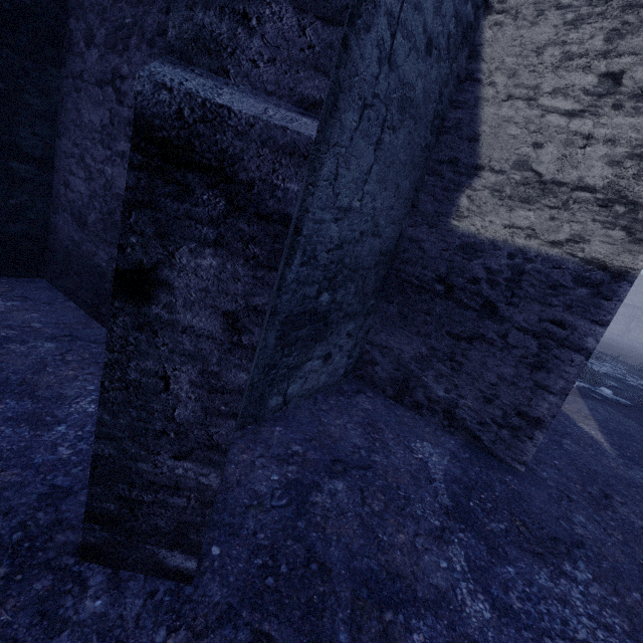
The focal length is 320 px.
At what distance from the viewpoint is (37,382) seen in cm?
285

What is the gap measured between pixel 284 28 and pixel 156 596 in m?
2.64

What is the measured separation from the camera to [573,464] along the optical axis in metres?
4.60

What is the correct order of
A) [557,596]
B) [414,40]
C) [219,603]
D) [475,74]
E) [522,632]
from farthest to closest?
[475,74]
[414,40]
[557,596]
[522,632]
[219,603]

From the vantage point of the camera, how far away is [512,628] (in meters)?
2.09

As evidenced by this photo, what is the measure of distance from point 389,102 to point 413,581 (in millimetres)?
3838

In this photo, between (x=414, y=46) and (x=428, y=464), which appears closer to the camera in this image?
(x=414, y=46)

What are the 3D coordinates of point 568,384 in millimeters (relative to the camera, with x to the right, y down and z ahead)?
(2789, 710, 3635)

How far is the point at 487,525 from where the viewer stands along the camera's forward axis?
2.90 metres

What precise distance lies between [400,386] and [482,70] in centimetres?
409

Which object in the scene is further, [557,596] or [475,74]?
[475,74]

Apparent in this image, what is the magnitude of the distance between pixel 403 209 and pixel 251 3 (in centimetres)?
324

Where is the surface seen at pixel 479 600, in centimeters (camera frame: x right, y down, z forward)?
(108, 191, 220)

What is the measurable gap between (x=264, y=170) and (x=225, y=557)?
2163 millimetres

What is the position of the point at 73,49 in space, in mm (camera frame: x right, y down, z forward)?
(-3108, -3411, 4035)

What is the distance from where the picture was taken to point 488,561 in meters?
2.53

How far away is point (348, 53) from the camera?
7.45ft

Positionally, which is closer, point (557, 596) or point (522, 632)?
point (522, 632)

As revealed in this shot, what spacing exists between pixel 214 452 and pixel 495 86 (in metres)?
4.79

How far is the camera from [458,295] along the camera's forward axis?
4.16 m

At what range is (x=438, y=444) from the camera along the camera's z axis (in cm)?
397

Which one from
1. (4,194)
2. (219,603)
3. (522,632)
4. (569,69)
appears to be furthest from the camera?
(4,194)

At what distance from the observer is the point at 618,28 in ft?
10.5
